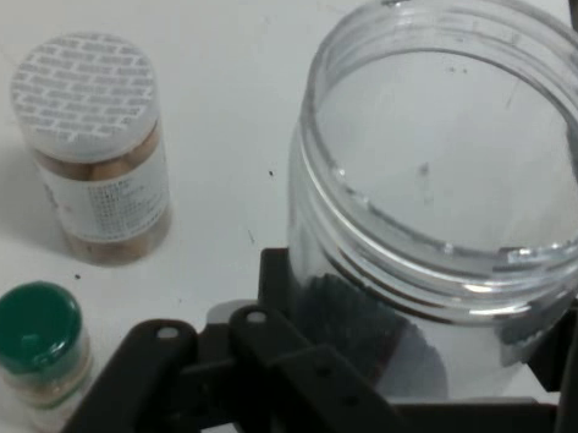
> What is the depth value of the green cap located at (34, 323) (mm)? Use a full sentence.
In this image, the depth of the green cap located at (34, 323) is roughly 288 mm.
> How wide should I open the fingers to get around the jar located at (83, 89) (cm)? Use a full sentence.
A gripper closing on the jar located at (83, 89) needs an opening of about 5.8 cm.
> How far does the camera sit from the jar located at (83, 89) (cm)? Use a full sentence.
From the viewpoint of this photo, the jar located at (83, 89) is 33.2 cm away.
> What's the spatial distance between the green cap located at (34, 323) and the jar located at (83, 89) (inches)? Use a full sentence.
Between the green cap located at (34, 323) and the jar located at (83, 89), the distance is 4.2 in.
